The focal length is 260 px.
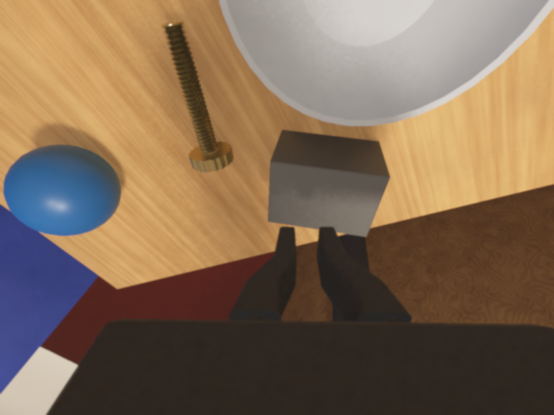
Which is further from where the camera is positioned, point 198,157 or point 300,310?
point 300,310

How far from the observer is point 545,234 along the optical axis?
47.5 cm

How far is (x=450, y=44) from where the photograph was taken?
0.114 meters

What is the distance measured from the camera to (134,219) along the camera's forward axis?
0.253 metres

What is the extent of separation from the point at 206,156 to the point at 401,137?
12.3 cm

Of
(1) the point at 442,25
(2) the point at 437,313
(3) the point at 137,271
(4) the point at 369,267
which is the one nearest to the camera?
(1) the point at 442,25

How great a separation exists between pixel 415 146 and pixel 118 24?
0.189 meters

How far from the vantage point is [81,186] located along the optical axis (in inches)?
6.70

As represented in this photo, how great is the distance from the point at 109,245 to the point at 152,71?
0.211 metres

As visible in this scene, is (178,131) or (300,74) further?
(178,131)

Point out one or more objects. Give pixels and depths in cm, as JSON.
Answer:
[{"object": "bolt", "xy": [196, 105], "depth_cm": 15.0}, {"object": "block", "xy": [326, 182], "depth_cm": 13.9}, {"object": "ball", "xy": [61, 190], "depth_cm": 16.4}]

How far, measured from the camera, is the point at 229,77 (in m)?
0.155

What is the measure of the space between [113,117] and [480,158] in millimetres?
247

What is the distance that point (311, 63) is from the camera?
0.131m

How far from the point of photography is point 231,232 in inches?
9.51

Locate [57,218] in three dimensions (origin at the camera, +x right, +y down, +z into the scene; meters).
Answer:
(-0.142, 0.007, 0.168)

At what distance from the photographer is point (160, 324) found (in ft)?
0.197

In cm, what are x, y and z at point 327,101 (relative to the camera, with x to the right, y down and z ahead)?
(2.5, -5.3, 12.8)
